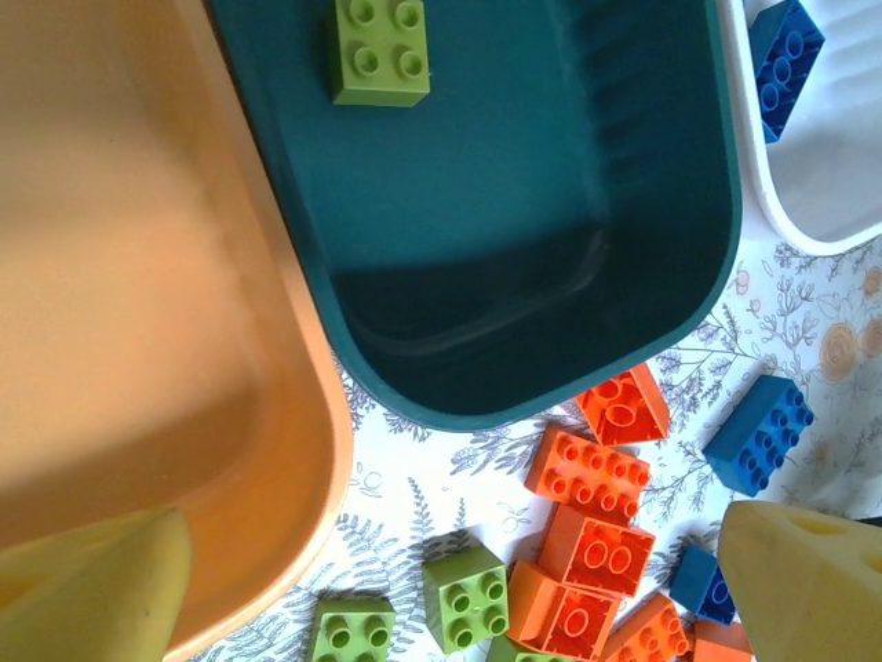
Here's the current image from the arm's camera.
**Question:** To center the gripper on the teal container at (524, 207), go left or right?
(a) right (b) left
**Answer:** (a) right

**Question:** Estimate how much forward motion is left before the fingertips draw level with the teal container.
(a) 123 cm (b) 63 cm (c) 32 cm (d) 17 cm
**Answer:** (d) 17 cm

